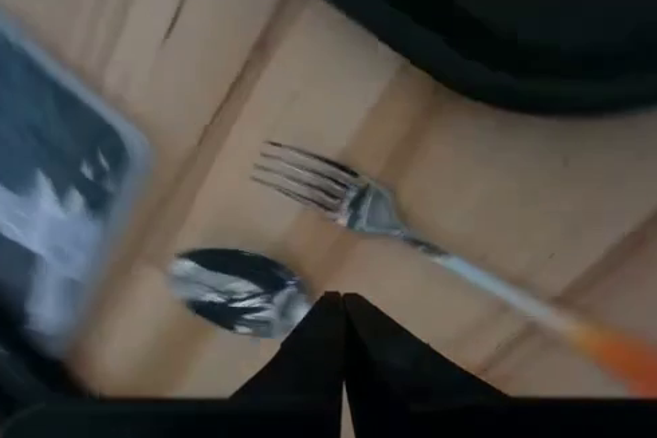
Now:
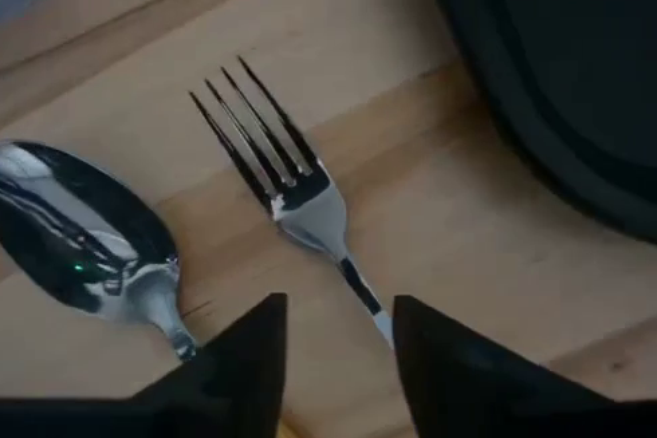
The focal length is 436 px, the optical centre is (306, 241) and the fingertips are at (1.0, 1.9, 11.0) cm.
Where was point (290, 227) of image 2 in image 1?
[359, 226]
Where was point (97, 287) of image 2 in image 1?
[262, 317]
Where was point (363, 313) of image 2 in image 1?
[438, 264]
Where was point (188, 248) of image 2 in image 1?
[303, 269]
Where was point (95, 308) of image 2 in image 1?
[270, 334]
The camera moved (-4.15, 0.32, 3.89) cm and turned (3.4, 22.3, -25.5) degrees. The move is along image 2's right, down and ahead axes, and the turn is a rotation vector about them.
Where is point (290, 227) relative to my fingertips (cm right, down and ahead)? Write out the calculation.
Match in image 1: (359, 226)
Lens distortion: small
Corrected for the turn = (359, 226) rotated by (-3.4, -22.3, 25.5) degrees = (187, 238)
Parallax in x = 187 - 290 = -103 px
Pixels from centre = 187 - 306 = -119 px
Depth = (focal length * move right - pixels from centre * move ahead) / parallax = (436 * (-4.15) - (-119) * 3.89) / (-103) = (-1809.4 - (-462.91)) / (-103) = -1346.49 / (-103) = 13.1 cm
Right of the camera = (x - centre x) * depth / focal length = (290 - 306) * 13.1 / 436 = -0.5 cm
Down from the camera = (y - centre y) * depth / focal length = (227 - 241) * 13.1 / 436 = -0.4 cm
From the fingertips = (right, down, depth) - fingertips = (-0.5, -0.4, 13.1) - (1.0, 1.9, 11.0) = (-1.5, -2.3, 2.1) cm
Is that point where the fingertips would close? no
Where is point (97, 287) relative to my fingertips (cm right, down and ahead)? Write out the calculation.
Match in image 1: (262, 317)
Lens distortion: small
Corrected for the turn = (262, 317) rotated by (-3.4, -22.3, 25.5) degrees = (36, 284)
Parallax in x = 36 - 97 = -61 px
Pixels from centre = 36 - 306 = -270 px
Depth = (focal length * move right - pixels from centre * move ahead) / parallax = (436 * (-4.15) - (-270) * 3.89) / (-61) = (-1809.4 - (-1050.3)) / (-61) = -759.1 / (-61) = 12.4 cm
Right of the camera = (x - centre x) * depth / focal length = (97 - 306) * 12.4 / 436 = -5.9 cm
Down from the camera = (y - centre y) * depth / focal length = (287 - 241) * 12.4 / 436 = 1.3 cm
From the fingertips = (right, down, depth) - fingertips = (-5.9, 1.3, 12.4) - (1.0, 1.9, 11.0) = (-6.9, -0.6, 1.4) cm
Is that point where the fingertips would close? no
